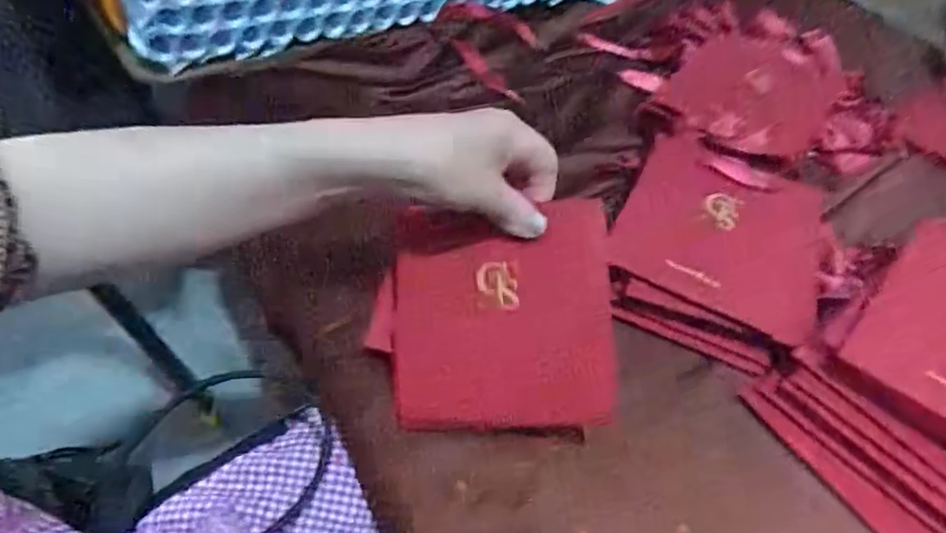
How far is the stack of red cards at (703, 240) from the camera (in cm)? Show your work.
Opposite edges: (610, 230), (817, 318)
Real size ~ 17.9 cm
Size in the image = sqrt((817 - 610)**2 + (318 - 230)**2) = 225 px
Focal length ~ 650 px
Depth = focal length * real size / size in the image = 650 * 17.9 / 225 = 51.7 cm
